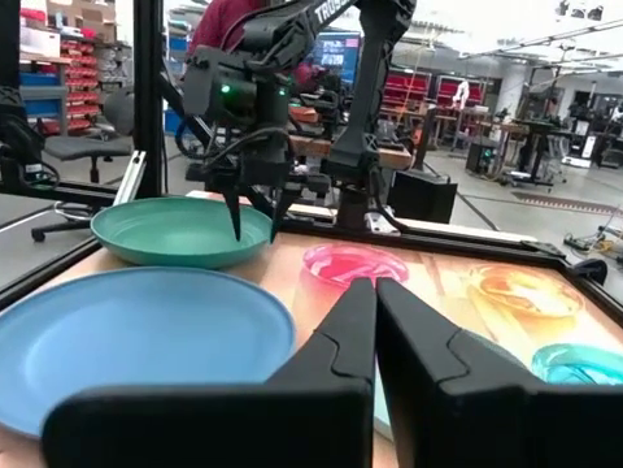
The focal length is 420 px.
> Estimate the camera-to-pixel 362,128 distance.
65.0 cm
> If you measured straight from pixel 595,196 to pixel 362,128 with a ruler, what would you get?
476.2 cm
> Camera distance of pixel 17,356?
34.6 cm
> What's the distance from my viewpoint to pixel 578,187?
463.9 cm
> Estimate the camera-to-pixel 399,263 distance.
62.4 cm
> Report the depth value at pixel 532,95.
475.6 cm
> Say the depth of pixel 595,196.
436.4 cm
